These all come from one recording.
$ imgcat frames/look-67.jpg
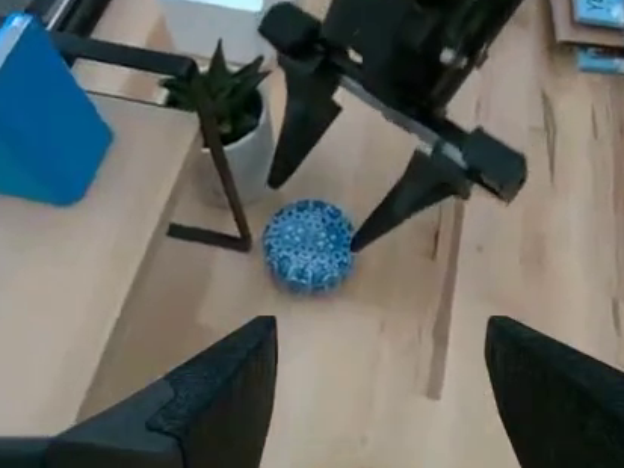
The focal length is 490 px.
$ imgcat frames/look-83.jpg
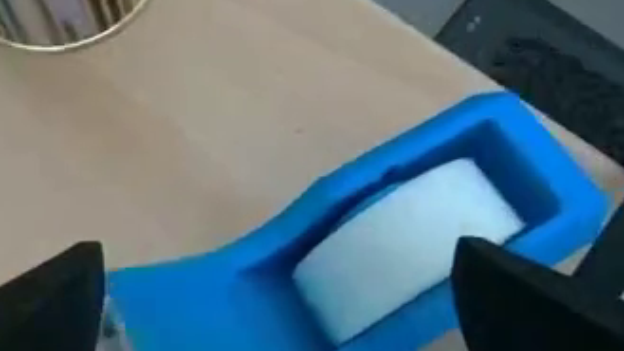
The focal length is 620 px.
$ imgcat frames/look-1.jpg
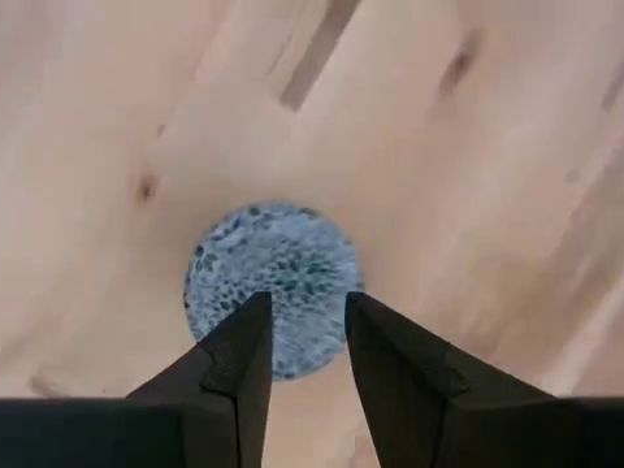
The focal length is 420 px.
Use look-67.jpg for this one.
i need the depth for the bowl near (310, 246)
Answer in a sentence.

Seen from the camera, the bowl near (310, 246) lies at a depth of 32.4cm.

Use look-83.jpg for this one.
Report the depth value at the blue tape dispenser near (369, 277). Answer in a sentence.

In camera coordinates, the blue tape dispenser near (369, 277) has a depth of 13.1cm.

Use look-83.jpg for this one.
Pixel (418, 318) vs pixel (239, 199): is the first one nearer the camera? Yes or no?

Yes.

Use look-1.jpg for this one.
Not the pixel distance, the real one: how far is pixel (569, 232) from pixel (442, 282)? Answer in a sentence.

A straight line from pixel (569, 232) to pixel (442, 282) would be 6.5cm long.

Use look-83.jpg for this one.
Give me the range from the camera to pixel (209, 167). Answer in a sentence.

The camera sees pixel (209, 167) at a depth of 19.9cm.

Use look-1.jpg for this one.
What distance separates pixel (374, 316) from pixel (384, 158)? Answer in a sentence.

A straight line from pixel (374, 316) to pixel (384, 158) would be 11.0cm long.

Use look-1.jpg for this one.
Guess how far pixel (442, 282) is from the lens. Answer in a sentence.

The picture puts pixel (442, 282) at a depth of 19.6cm.

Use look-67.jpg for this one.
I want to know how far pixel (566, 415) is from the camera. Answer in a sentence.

Pixel (566, 415) is at a depth of 7.3cm.

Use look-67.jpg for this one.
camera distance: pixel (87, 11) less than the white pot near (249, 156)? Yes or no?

No.

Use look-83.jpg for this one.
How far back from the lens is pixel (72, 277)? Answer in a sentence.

Relative to the camera, pixel (72, 277) sits at a depth of 8.5cm.

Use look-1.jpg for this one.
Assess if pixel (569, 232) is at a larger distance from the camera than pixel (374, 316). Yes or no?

Yes.

